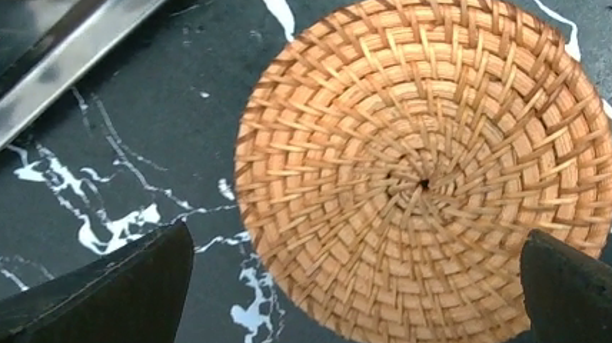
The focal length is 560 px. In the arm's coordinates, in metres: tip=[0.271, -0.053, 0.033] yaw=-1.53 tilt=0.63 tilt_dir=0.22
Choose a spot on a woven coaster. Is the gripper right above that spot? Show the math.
Woven coaster: at (425, 170)
Where the gripper would land: (360, 226)
Offset right in the image: about 0.019 m
Offset up in the image: about 0.017 m
Image right, in the arm's axes = (cos(yaw), sin(yaw)) = (cos(-1.53), sin(-1.53)) = (0.041, -0.999)
Image up, in the arm's axes = (-sin(yaw), cos(yaw)) = (0.999, 0.041)
Move = offset right * image right + offset up * image up = 0.019 * (0.041, -0.999) + 0.017 * (0.999, 0.041) = (0.018, -0.018) m
Target = tip + move = (0.271, -0.053) + (0.018, -0.018) = (0.289, -0.071) m
Length of the move = sqrt(0.018^2 + (-0.018)^2) = 0.025 m
Lined up (within 0.02 m)? 0.025 >= 0.02, so no
